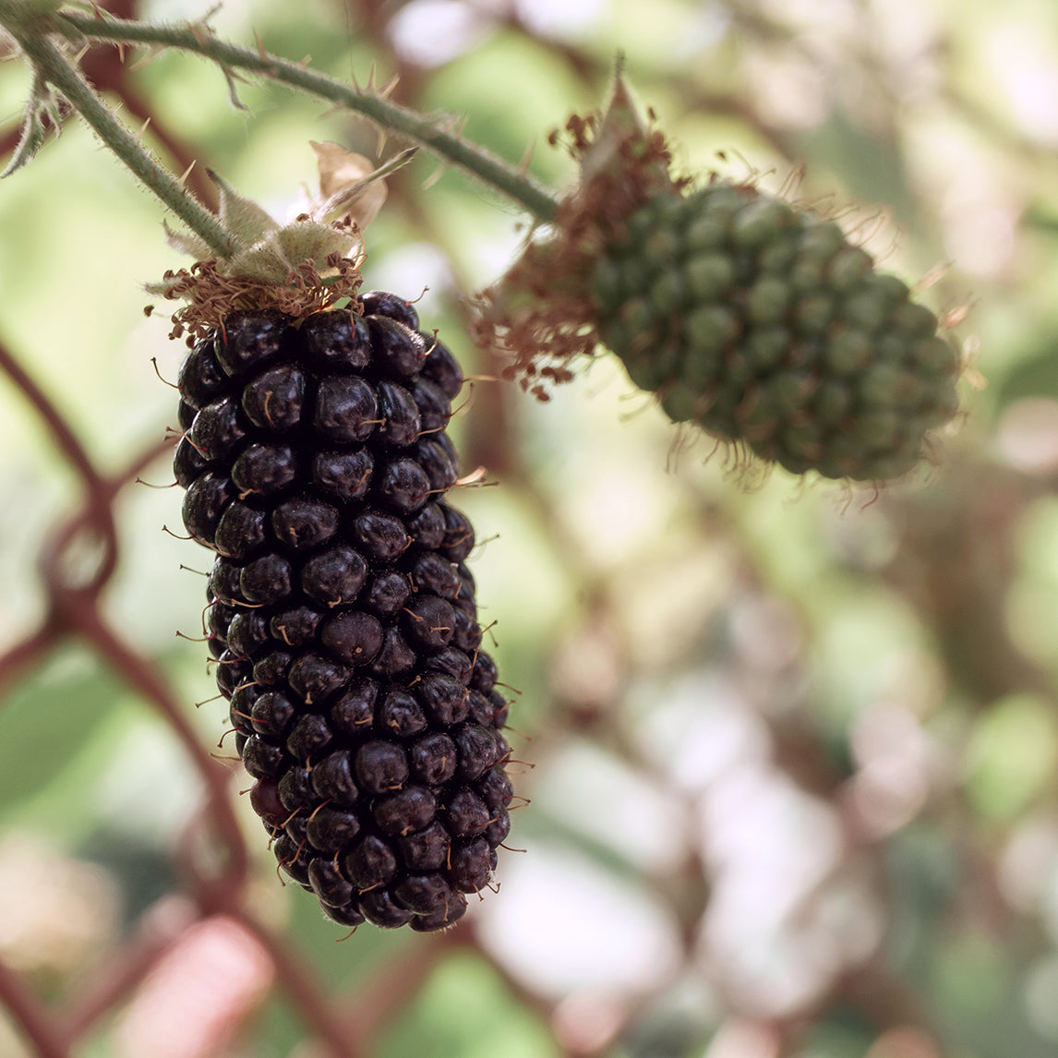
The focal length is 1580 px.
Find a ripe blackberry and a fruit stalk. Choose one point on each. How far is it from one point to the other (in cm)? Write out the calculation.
Ripe blackberry: pixel (348, 603), depth ≈ 10.1 cm
Fruit stalk: pixel (327, 92), depth ≈ 10.8 cm
Difference across the image ≈ 3.5 cm
Depth difference = 10.8 − 10.1 = 0.7 cm
Total distance = √(difference across the image² + depth difference²) = √(3.5² + 0.7²) = 3.6 cm
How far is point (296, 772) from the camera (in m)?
0.101
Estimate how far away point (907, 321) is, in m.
0.106
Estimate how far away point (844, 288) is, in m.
0.106
